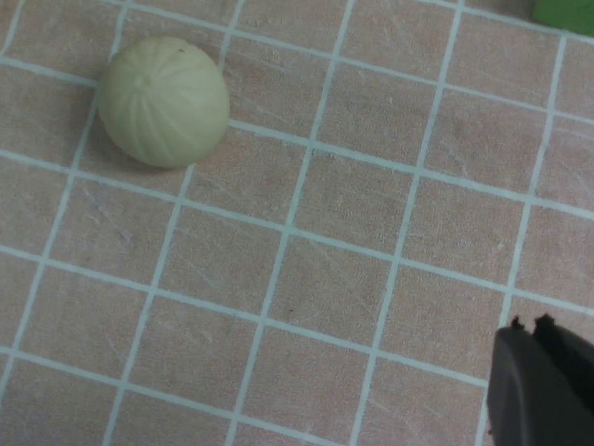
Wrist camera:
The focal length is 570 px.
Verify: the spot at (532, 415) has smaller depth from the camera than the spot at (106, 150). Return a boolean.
true
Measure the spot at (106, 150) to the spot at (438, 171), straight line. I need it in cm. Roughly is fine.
That's roughly 15 cm.
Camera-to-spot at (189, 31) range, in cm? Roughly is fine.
27 cm, roughly.
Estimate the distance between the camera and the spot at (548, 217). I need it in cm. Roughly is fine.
That's 25 cm.
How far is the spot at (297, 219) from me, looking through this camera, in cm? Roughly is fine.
Approximately 25 cm.
